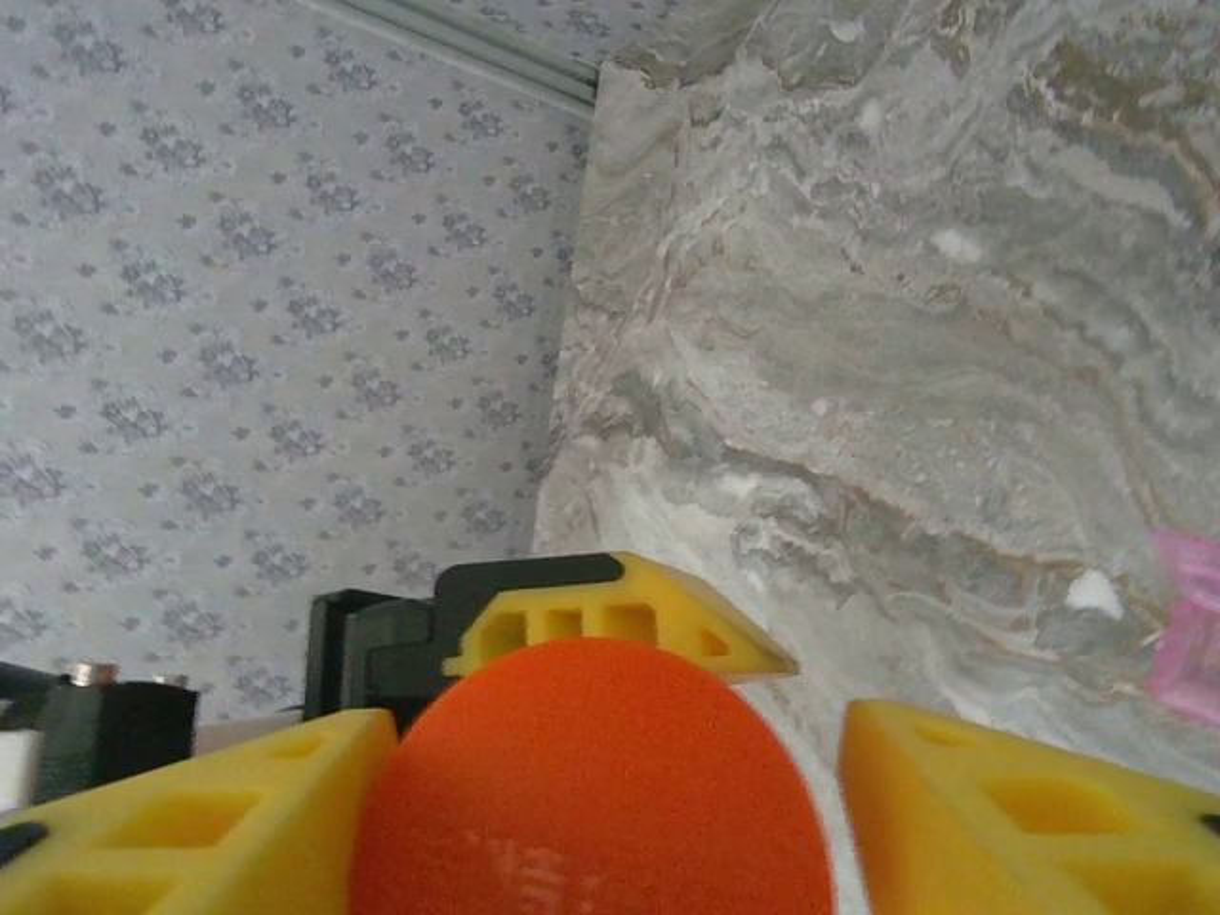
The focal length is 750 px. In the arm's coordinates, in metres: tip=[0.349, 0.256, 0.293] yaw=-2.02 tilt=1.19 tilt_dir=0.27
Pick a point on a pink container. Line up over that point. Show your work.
Pink container: pixel (1184, 685)
Where the gripper would land: (621, 740)
Error right in the image ~ -0.040 m (as if seen from straight overhead; perspective puts the point's pixel right of the landing spot)
Error up in the image ~ 0.010 m
Image right, in the arm's axes = (cos(yaw), sin(yaw)) = (cos(-2.02), sin(-2.02)) = (-0.434, -0.901)
Image up, in the arm's axes = (-sin(yaw), cos(yaw)) = (0.901, -0.434)
Move = error right * image right + error up * image up = -0.040 * (-0.434, -0.901) + 0.010 * (0.901, -0.434) = (0.026, 0.032) m
New position = tip + move = (0.349, 0.256) + (0.026, 0.032) = (0.375, 0.288) m
Length of the move = sqrt(0.026**2 + 0.032**2) = 0.041 m
Lined up before moving (within 0.02 m)? 0.041 >= 0.02, so no
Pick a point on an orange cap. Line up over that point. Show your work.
Orange cap: pixel (591, 776)
Where the gripper would land: (621, 740)
Error right in the image ~ 0.016 m (as if seen from straight overhead; perspective puts the point's pixel left of the landing spot)
Error up in the image ~ -0.002 m
Image right, in the arm's axes = (cos(yaw), sin(yaw)) = (cos(-2.02), sin(-2.02)) = (-0.434, -0.901)
Image up, in the arm's axes = (-sin(yaw), cos(yaw)) = (0.901, -0.434)
Move = error right * image right + error up * image up = 0.016 * (-0.434, -0.901) + (-0.002) * (0.901, -0.434) = (-0.009, -0.014) m
New position = tip + move = (0.349, 0.256) + (-0.009, -0.014) = (0.340, 0.242) m
Length of the move = sqrt((-0.009)**2 + (-0.014)**2) = 0.017 m
Lined up before moving (within 0.02 m)? 0.017 < 0.02, so yes
